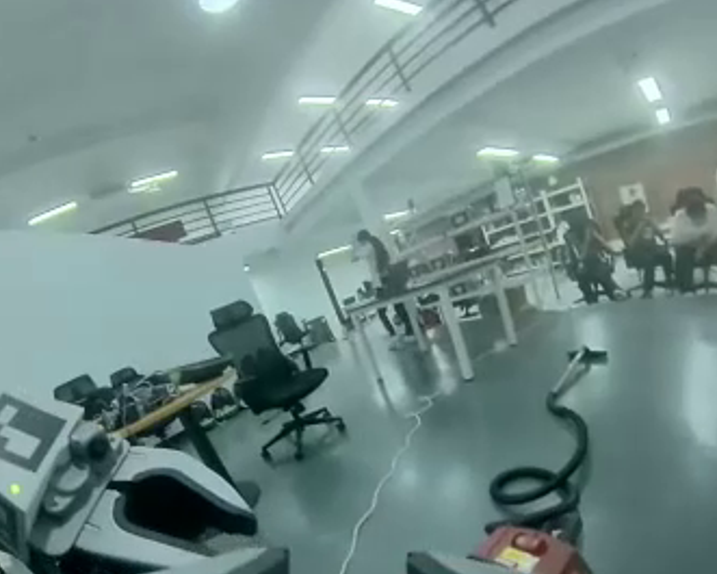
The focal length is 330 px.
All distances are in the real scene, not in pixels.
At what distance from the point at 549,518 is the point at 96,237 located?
4.789 metres

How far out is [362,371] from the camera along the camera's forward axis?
11.364ft

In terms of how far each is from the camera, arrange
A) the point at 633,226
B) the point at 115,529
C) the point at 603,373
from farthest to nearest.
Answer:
the point at 633,226, the point at 603,373, the point at 115,529

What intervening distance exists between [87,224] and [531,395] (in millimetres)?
8456

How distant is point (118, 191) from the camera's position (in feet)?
21.495

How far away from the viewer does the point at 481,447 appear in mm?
1326

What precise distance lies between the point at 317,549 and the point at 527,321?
2.866m

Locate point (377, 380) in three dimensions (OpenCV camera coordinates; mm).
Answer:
(183, 837, 2883)

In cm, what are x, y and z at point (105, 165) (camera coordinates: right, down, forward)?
(-488.9, -270.2, 564.6)

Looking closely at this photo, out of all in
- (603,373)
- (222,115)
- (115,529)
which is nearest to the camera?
(115,529)

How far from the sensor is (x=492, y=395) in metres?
1.816

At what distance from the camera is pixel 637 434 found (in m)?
0.984

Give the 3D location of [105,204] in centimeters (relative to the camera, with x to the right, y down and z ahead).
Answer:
(-552.5, -215.1, 639.2)

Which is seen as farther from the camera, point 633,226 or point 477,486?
point 633,226

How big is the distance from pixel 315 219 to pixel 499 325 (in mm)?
3512

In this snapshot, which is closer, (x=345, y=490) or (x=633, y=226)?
(x=345, y=490)

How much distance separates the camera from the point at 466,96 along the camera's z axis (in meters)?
3.219

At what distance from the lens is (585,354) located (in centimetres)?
177.8

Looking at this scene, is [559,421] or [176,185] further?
[176,185]

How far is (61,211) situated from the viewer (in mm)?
5727

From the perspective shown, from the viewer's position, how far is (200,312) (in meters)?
3.998

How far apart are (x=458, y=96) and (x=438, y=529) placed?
12.316 feet

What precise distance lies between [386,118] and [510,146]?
2.386 m
